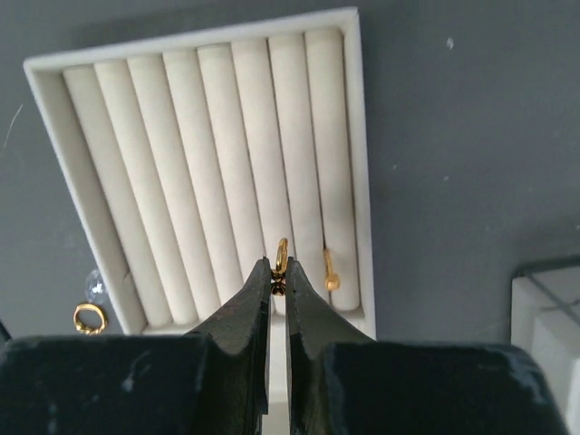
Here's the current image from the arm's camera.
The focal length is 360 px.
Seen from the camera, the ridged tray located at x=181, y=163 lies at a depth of 166 millimetres.
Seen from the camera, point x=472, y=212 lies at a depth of 188 millimetres.
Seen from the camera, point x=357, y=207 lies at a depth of 168 millimetres.
